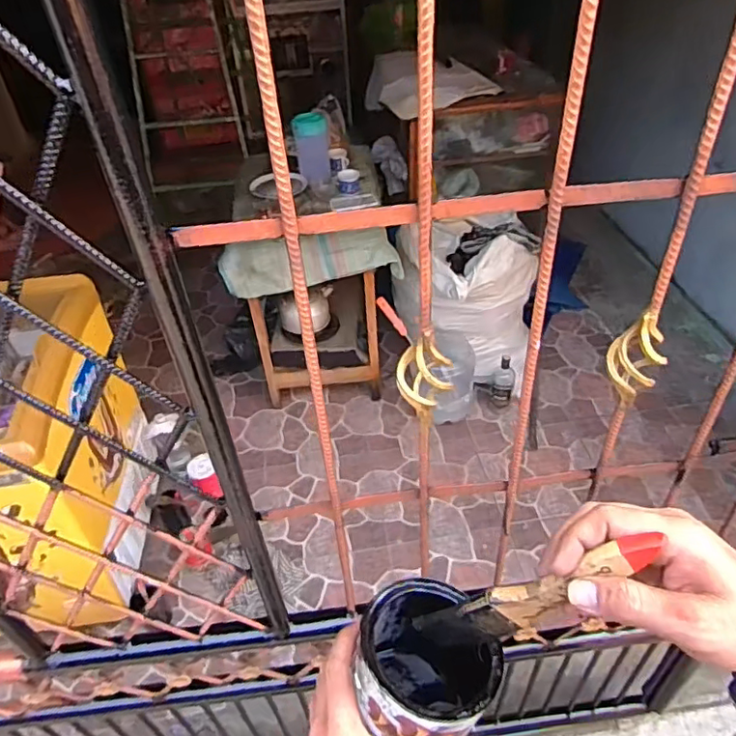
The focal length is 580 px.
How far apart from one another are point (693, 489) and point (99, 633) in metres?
2.030

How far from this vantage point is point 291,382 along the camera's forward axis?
232.1 centimetres

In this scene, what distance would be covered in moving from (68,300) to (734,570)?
160.8cm

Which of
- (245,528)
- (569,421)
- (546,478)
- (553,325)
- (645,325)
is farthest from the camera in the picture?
(553,325)

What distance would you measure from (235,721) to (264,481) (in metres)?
0.830

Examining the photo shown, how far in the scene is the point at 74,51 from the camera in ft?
1.284

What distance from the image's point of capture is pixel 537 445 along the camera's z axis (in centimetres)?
219.7

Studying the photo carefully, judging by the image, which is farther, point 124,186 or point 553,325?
point 553,325

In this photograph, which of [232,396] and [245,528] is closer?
[245,528]

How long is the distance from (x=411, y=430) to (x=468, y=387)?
0.886 ft

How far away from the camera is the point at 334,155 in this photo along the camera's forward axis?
7.243 feet

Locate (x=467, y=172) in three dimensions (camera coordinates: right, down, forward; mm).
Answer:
(425, -840, 2471)

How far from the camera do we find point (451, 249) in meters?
2.116

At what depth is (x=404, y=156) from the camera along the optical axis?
2.475m

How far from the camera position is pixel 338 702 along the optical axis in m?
0.396

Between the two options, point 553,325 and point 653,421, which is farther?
point 553,325

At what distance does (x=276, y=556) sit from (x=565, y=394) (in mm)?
1318

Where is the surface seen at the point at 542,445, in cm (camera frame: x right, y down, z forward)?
(67.2, 30.0, 221.9)

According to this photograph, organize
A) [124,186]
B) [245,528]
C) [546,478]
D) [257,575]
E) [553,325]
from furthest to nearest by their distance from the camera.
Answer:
1. [553,325]
2. [546,478]
3. [257,575]
4. [245,528]
5. [124,186]

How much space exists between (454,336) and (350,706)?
1794 millimetres

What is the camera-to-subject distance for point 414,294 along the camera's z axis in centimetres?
217.1

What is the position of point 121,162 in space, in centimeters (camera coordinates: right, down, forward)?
(-19.0, -15.8, 44.3)

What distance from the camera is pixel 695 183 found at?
1.680ft
